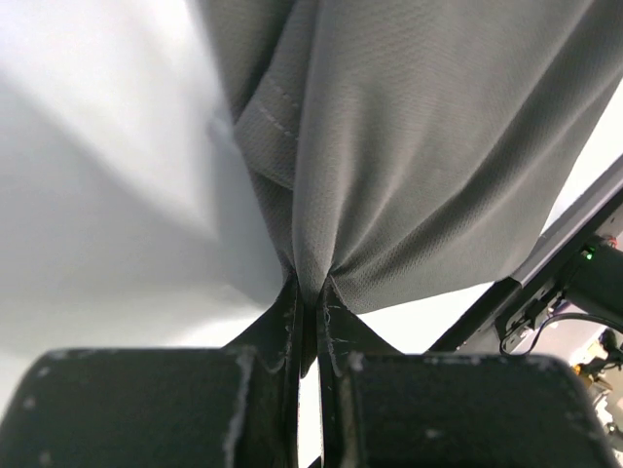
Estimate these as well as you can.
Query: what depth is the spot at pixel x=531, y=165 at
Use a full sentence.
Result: Looking through the camera, the spot at pixel x=531, y=165 is about 6.4 inches away.
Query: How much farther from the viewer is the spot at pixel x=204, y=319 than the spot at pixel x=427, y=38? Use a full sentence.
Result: How much farther the spot at pixel x=204, y=319 is than the spot at pixel x=427, y=38 from the camera: 1.8 inches.
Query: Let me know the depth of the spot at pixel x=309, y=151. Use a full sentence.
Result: The z-distance from the camera to the spot at pixel x=309, y=151 is 4.1 inches.
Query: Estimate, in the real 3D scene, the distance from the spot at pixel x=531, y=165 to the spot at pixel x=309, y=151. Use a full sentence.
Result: The vector from the spot at pixel x=531, y=165 to the spot at pixel x=309, y=151 has a length of 4.3 inches.
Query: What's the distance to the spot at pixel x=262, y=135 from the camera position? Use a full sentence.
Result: From where the picture was taken, the spot at pixel x=262, y=135 is about 4.3 inches away.
